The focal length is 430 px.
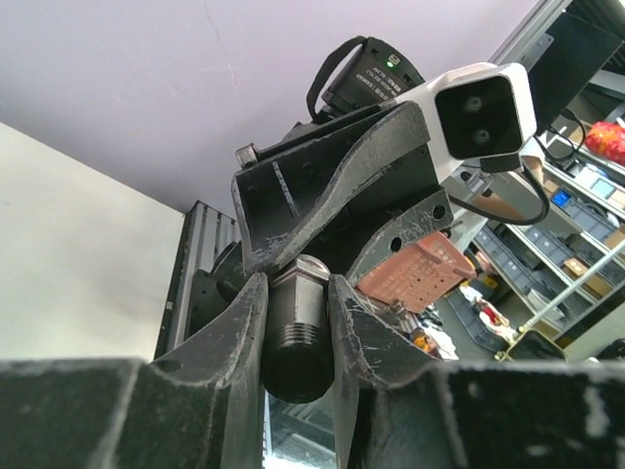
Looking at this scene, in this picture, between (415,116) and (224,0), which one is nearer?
(415,116)

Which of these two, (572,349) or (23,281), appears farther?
(572,349)

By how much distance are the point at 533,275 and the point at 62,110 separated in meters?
4.53

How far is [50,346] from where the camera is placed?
1.327 ft

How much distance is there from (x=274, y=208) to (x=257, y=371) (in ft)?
0.32

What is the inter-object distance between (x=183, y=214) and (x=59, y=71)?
292 millimetres

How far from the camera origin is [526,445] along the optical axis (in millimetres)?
31

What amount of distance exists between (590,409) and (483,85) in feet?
0.70

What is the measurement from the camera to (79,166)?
657 mm

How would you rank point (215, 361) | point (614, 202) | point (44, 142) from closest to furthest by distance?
point (215, 361), point (44, 142), point (614, 202)

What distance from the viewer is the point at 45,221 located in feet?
1.72

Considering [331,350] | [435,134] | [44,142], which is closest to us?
[331,350]

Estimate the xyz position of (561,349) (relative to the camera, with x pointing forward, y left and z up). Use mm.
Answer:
(4074, -2382, -1103)

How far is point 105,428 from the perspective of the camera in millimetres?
32

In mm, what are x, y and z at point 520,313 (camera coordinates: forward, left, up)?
(4296, -2101, -799)

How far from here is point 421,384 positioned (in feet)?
0.14

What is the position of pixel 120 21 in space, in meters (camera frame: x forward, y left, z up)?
(0.626, 0.289, 0.321)

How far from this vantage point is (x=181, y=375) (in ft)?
0.23

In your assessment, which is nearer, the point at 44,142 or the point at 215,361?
the point at 215,361

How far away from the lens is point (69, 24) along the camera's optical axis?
0.62 metres

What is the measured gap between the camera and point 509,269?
4422 mm

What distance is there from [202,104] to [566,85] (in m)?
0.69

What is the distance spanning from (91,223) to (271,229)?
1.628 ft
